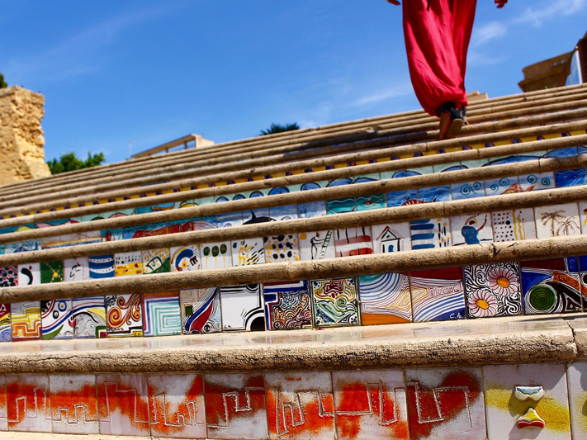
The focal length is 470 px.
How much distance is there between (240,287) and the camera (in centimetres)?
304

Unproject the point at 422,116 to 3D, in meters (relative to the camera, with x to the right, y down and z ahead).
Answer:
(1.99, -1.60, 7.33)

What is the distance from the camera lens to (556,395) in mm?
1841

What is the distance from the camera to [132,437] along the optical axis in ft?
7.84

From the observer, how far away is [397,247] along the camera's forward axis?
340 centimetres

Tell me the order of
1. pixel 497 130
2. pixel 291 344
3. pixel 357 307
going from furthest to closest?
1. pixel 497 130
2. pixel 357 307
3. pixel 291 344

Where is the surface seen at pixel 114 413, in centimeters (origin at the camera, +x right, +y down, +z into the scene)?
(-92, 100, 245)

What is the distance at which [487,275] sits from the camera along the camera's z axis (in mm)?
2648

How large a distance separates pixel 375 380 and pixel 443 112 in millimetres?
4099

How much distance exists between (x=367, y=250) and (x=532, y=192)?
3.84ft

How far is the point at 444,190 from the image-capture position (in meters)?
3.98

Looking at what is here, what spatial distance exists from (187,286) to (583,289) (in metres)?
2.31

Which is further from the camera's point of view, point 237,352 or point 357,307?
point 357,307

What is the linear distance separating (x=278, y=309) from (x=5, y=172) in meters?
20.7

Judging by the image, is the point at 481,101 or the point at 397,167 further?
the point at 481,101

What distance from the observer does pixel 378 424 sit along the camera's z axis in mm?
2023

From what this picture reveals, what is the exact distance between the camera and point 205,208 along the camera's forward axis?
4420mm

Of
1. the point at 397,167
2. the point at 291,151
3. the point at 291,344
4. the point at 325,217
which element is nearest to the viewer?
the point at 291,344

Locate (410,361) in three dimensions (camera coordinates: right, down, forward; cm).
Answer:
(49, 58, 196)

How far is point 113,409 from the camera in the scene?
8.06 feet

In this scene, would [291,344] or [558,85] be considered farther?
[558,85]

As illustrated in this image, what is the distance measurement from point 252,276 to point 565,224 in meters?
2.12

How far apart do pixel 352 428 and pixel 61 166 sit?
32.8 meters
